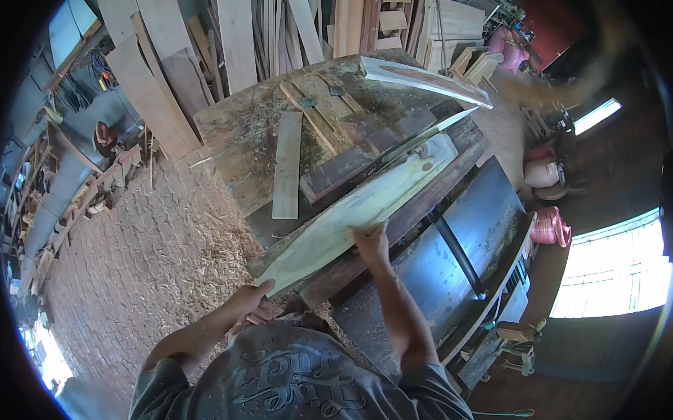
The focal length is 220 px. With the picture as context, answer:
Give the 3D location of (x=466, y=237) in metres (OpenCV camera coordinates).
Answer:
(0.498, 0.107, 0.742)

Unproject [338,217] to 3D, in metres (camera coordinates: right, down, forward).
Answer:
(0.005, 0.020, 0.579)

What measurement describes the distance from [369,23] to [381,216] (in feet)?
5.993

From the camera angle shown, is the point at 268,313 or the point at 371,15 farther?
the point at 371,15

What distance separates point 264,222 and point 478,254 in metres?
0.779

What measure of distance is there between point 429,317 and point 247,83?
174.6cm

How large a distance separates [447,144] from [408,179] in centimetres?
26.2

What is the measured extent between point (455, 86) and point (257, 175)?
1070 millimetres

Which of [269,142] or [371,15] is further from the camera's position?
[371,15]

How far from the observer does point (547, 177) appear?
1.908 metres

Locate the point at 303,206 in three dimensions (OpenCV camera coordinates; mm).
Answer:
(-88, -9, 594)

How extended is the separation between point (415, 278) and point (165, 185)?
5.609 feet

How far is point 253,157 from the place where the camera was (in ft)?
1.975

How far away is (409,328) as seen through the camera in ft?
1.342

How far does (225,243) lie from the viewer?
4.238 feet

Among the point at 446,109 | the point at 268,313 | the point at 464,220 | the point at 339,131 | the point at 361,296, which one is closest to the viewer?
the point at 268,313

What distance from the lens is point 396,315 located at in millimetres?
442

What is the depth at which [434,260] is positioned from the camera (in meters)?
0.677

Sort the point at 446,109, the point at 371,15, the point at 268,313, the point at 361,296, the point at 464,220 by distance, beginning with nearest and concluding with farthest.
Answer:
1. the point at 268,313
2. the point at 361,296
3. the point at 464,220
4. the point at 446,109
5. the point at 371,15

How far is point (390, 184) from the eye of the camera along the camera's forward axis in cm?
63.7

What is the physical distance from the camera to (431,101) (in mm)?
851

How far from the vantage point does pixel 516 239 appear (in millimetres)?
774

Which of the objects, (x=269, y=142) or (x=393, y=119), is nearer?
(x=269, y=142)
